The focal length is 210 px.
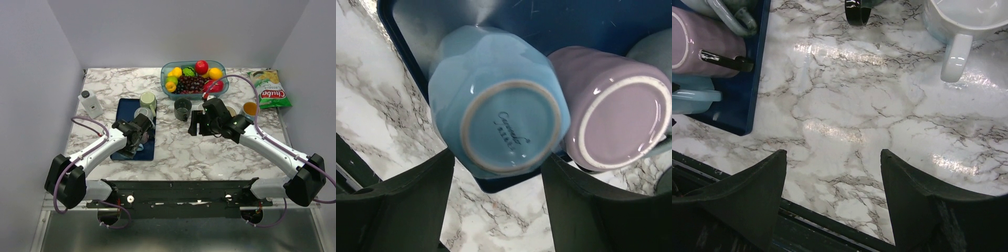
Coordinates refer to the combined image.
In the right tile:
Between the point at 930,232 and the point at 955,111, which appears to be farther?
the point at 955,111

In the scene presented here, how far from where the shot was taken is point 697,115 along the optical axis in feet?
1.263

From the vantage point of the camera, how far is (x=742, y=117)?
0.354 meters

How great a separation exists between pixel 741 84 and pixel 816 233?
0.933 feet

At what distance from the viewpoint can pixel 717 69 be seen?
294 mm

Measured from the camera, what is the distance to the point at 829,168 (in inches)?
12.70

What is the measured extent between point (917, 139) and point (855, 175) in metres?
0.104

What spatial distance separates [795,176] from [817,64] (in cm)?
18.4

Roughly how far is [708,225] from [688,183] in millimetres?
467

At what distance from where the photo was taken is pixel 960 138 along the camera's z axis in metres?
0.258

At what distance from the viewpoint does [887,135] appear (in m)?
0.285

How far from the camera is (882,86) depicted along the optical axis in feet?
0.903

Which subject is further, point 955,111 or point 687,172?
point 687,172

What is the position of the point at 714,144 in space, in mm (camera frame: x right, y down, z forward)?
(-241, 34, 388)

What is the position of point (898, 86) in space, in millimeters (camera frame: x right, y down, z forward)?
(75, -53, 269)

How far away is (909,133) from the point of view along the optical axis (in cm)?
27.6

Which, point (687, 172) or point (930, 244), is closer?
point (930, 244)
